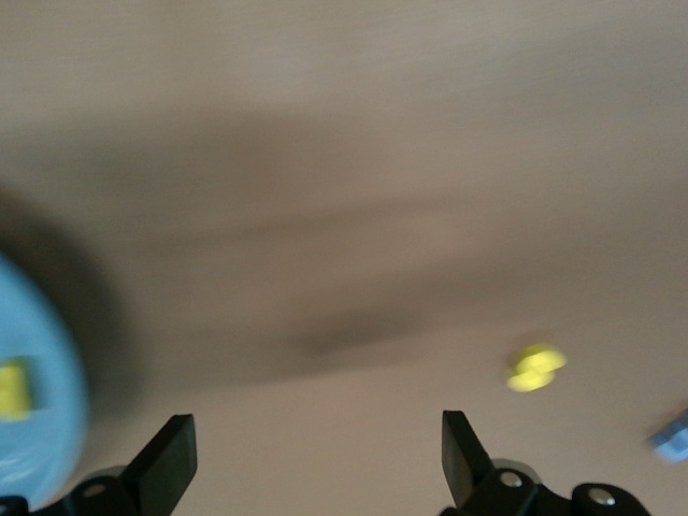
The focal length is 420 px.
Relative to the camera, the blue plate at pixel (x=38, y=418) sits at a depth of 0.209 meters.
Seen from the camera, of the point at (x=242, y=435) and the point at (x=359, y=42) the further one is the point at (x=242, y=435).
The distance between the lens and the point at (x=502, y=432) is 0.248 meters.
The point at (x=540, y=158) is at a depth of 0.185 meters.
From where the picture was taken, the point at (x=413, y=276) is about 0.203 meters away.
